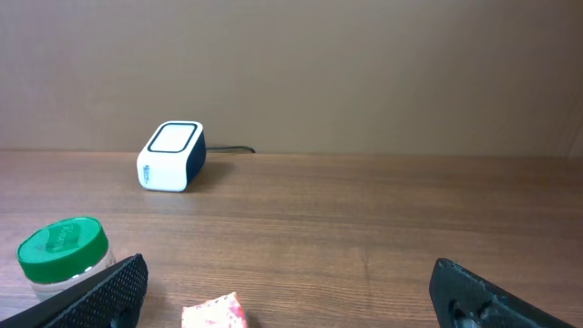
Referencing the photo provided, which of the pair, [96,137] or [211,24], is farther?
[96,137]

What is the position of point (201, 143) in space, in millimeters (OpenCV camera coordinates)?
(-160, -36, 544)

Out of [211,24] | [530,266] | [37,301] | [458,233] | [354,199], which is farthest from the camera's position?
[211,24]

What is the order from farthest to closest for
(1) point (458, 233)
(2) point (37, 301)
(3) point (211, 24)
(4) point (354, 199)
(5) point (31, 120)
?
(5) point (31, 120), (3) point (211, 24), (4) point (354, 199), (1) point (458, 233), (2) point (37, 301)

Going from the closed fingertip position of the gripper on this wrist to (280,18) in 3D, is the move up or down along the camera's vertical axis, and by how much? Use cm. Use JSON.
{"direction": "up", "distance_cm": 28.9}

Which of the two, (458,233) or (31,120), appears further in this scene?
(31,120)

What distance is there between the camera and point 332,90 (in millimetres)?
568

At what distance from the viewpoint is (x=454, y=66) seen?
1.739ft

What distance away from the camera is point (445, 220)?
1.363ft

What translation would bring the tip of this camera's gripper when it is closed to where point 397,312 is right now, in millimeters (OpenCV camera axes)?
(107, 111, 193)

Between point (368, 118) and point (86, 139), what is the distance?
0.622 meters

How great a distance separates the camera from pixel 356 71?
0.549m

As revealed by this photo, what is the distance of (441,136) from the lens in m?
0.591

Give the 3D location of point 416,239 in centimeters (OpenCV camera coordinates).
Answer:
(16.6, 9.9, 38.3)

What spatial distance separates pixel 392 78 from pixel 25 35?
2.334ft

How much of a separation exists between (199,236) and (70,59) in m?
0.477

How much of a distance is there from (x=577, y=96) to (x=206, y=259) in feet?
2.281

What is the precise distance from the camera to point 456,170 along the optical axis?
1.805ft

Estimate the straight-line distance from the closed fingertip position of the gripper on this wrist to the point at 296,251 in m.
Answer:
0.282

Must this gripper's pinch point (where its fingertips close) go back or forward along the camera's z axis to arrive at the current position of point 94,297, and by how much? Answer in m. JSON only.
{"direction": "back", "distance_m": 0.024}

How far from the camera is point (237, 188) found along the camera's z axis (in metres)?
0.512

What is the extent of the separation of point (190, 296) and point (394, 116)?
1.555ft

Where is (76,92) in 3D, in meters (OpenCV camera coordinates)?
(-0.447, -0.148, 0.614)

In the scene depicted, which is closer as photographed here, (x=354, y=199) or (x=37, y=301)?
(x=37, y=301)

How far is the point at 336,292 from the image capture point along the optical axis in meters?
0.310

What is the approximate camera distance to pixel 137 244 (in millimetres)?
386

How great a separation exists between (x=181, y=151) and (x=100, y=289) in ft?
1.466
